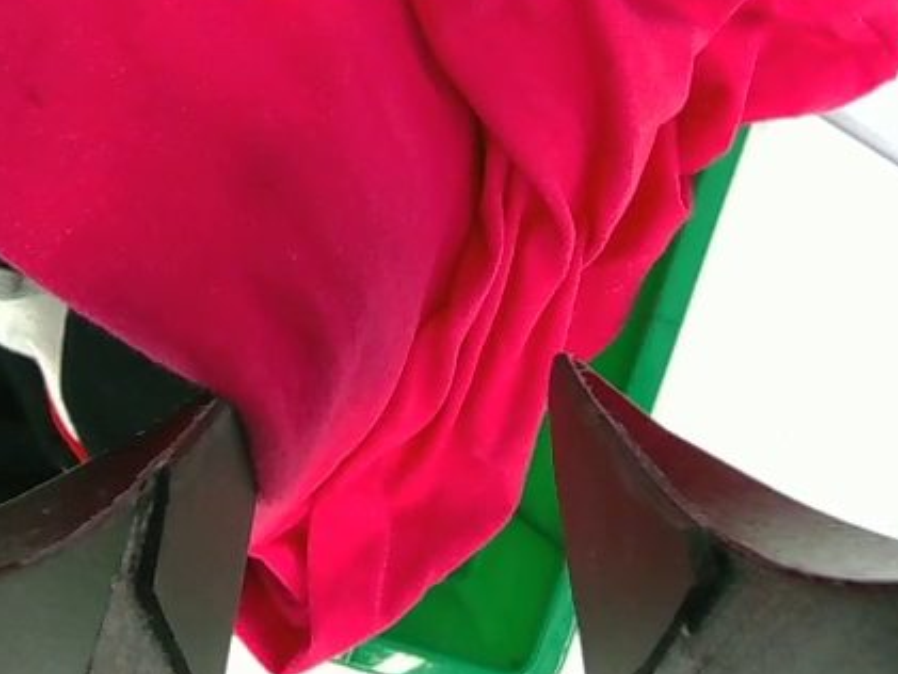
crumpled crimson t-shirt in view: Yep.
